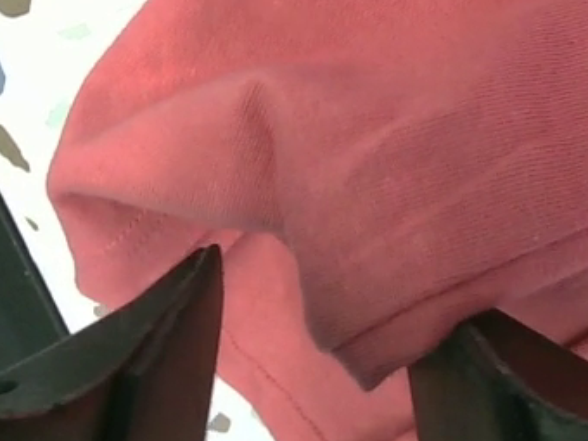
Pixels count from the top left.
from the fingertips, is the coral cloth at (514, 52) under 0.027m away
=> no
